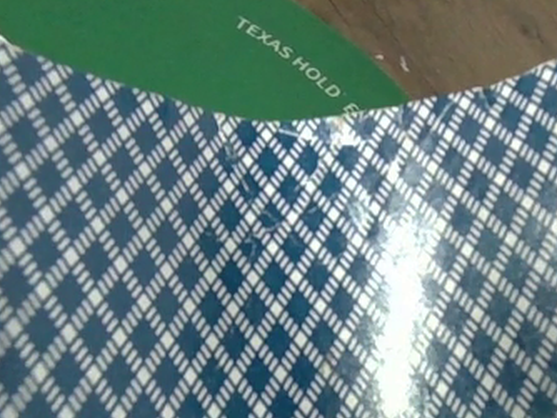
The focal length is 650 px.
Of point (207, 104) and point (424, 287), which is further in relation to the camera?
point (207, 104)

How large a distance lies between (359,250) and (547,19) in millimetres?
592

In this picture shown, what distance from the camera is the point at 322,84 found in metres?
0.454

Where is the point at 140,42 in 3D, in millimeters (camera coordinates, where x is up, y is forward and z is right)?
(104, 432, -85)

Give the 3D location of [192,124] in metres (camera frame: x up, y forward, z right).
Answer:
(0.008, 0.062, -0.008)

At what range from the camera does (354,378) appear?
0.181ft

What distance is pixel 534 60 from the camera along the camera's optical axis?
536mm

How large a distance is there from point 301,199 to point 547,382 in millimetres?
28

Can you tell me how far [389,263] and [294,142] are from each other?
1.5 cm

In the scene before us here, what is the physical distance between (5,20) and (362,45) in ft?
0.771

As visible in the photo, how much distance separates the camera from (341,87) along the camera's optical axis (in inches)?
17.99

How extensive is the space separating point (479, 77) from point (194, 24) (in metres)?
0.222

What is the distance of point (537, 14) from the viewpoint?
1.882 feet

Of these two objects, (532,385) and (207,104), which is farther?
(207,104)

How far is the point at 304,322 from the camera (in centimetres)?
5.7

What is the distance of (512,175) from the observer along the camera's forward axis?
0.196 ft

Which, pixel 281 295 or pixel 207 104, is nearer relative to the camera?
pixel 281 295

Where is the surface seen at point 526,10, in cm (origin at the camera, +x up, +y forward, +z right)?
(17.9, 57.0, 22.2)

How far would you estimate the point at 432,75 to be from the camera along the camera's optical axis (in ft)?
1.617

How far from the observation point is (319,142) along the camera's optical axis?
0.213ft
